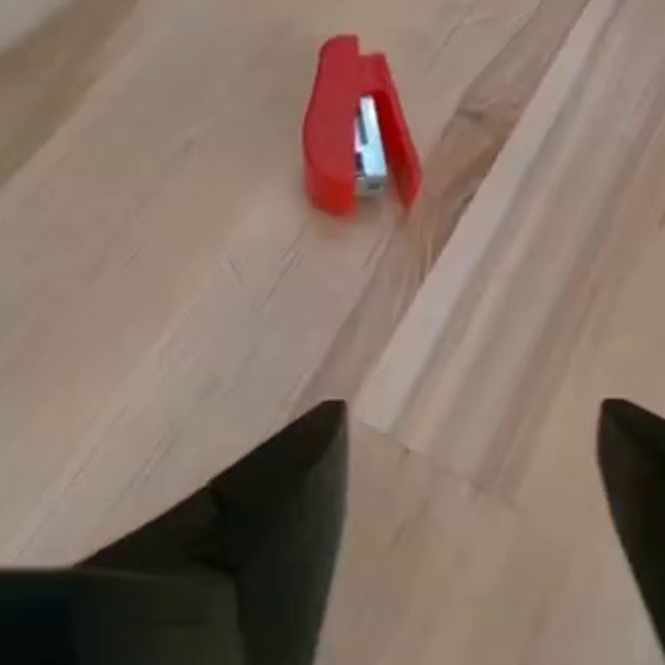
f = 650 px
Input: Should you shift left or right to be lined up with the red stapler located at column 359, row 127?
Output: left
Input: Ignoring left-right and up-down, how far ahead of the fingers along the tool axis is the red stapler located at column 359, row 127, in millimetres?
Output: about 55 mm
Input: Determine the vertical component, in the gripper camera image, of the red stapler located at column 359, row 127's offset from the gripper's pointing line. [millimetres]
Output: up by 43 mm
